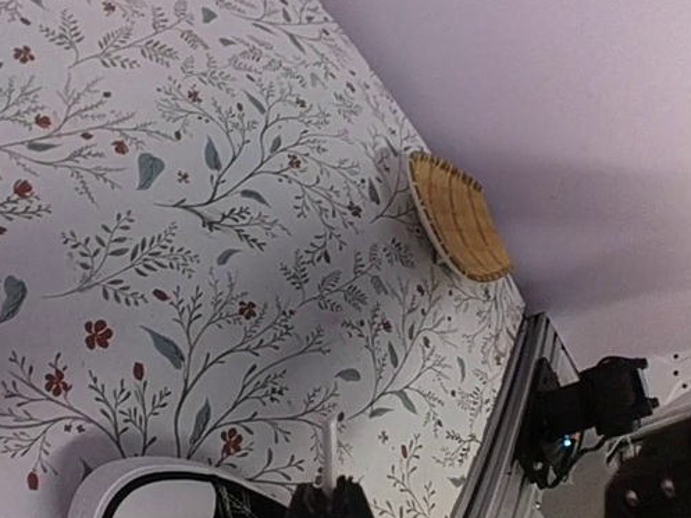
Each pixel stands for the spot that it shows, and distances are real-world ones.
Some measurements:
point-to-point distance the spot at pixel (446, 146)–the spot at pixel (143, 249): 52.6 centimeters
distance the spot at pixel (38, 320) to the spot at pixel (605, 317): 75.1 centimeters
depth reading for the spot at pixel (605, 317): 68.4 centimeters
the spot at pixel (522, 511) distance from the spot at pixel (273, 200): 40.1 centimeters
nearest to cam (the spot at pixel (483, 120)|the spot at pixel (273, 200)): The spot at pixel (273, 200)
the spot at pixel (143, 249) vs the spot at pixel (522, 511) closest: The spot at pixel (143, 249)
